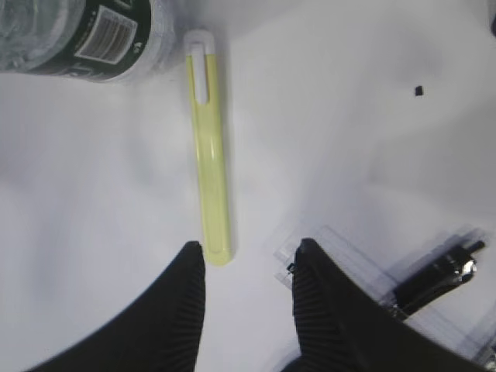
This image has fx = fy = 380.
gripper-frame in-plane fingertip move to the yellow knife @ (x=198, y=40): Left by 22mm and up by 53mm.
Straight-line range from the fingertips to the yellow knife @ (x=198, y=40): 124mm.
